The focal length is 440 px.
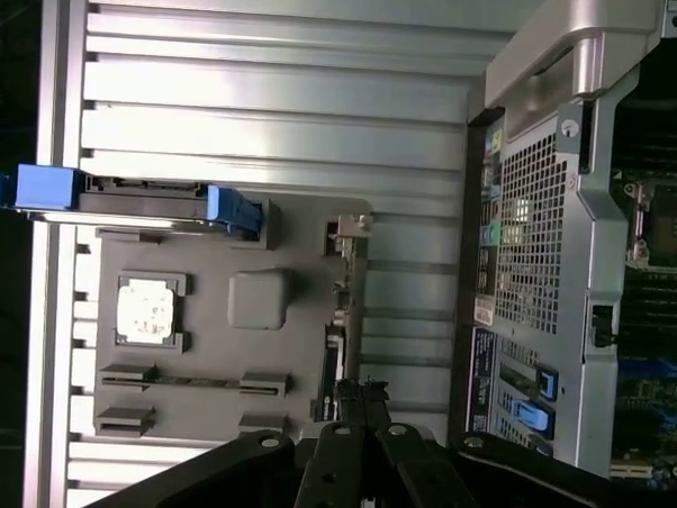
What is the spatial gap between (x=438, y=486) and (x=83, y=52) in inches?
16.91

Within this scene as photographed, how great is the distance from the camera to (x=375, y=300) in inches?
14.75

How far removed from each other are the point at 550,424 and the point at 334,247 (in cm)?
18.4

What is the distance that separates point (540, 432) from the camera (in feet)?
0.769

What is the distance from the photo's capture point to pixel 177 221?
0.217 metres

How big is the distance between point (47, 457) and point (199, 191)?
312 millimetres

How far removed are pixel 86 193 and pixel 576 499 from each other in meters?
0.228

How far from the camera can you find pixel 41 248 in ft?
1.202

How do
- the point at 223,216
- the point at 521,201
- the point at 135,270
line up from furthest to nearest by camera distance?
1. the point at 135,270
2. the point at 521,201
3. the point at 223,216

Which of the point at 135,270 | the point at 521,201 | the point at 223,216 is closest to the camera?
the point at 223,216

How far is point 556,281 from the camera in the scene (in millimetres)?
235

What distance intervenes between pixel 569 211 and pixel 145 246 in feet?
1.012

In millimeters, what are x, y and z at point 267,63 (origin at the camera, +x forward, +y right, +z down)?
(373, -60, -160)

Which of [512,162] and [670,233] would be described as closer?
[512,162]

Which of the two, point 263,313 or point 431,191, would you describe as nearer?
point 263,313

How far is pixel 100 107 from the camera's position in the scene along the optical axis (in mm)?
377

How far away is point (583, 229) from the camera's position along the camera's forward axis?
0.213 metres

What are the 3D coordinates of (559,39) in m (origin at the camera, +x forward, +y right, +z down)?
(0.220, 0.109, -0.106)

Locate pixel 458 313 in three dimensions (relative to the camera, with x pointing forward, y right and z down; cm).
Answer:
(35.9, 9.7, 4.8)

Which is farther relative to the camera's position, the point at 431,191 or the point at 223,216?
the point at 431,191

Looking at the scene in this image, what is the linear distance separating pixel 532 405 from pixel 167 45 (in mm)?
384

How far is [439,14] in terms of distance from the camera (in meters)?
0.373

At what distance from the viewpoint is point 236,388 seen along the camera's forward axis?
338 mm
